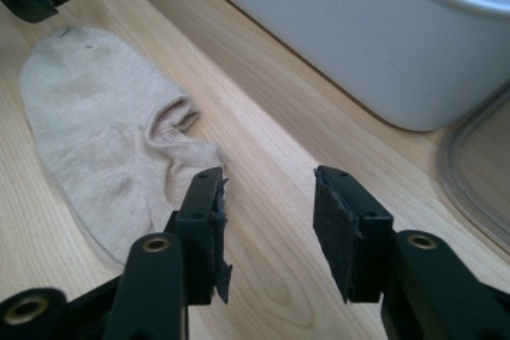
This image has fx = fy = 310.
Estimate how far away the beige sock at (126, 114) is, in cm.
18.3
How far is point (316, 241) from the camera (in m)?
0.15
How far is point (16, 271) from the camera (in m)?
0.15
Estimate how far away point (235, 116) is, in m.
0.18
